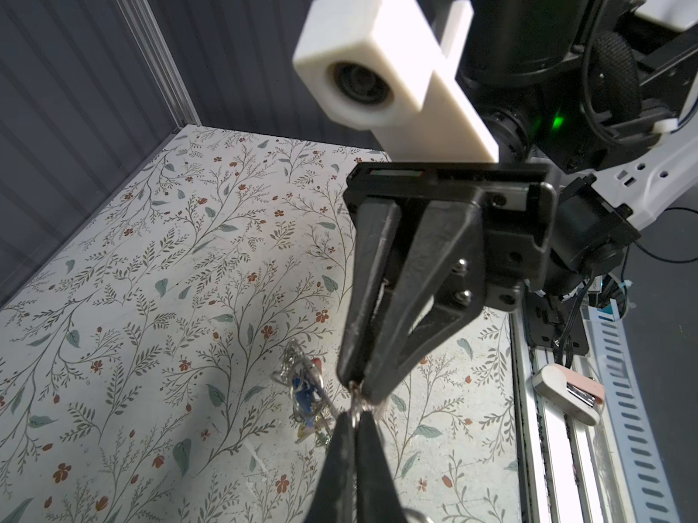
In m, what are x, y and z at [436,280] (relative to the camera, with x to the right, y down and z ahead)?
(0.035, 0.007, 0.117)

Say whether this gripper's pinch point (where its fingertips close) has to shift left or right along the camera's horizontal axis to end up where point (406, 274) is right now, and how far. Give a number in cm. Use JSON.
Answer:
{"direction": "right", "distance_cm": 2.3}

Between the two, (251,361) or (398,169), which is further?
(251,361)

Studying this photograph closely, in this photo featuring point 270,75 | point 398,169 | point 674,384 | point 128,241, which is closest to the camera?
point 398,169

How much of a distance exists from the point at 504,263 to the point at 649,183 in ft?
0.82

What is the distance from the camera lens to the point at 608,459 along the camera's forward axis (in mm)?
302

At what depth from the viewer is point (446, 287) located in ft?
0.46

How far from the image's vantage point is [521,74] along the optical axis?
0.15 m

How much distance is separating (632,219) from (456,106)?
29.4 cm

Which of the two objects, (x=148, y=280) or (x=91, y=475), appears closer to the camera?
(x=91, y=475)

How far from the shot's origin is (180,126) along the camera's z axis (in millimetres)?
718

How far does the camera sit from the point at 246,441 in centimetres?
32.6

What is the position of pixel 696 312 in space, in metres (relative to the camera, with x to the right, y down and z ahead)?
(0.468, 0.064, 0.387)

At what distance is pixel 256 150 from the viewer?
631mm

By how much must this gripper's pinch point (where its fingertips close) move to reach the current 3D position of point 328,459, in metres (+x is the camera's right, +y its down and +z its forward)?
(-0.006, -0.004, -0.020)

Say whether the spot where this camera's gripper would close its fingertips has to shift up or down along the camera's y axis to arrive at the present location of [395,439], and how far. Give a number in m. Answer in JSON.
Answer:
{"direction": "down", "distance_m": 0.131}

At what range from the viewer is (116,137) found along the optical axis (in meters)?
0.58

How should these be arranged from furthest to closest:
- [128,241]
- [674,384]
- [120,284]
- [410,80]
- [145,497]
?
[128,241] → [120,284] → [674,384] → [145,497] → [410,80]

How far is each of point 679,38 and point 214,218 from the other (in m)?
0.56

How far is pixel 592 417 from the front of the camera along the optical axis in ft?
0.99

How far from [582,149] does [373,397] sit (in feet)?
0.60

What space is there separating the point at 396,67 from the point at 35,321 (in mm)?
580

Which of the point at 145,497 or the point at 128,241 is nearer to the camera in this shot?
the point at 145,497

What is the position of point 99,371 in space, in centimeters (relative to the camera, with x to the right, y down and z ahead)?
(-31.5, 13.0, 37.6)

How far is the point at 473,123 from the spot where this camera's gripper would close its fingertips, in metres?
0.12

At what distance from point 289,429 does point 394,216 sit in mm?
288

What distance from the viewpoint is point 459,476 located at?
30.0cm
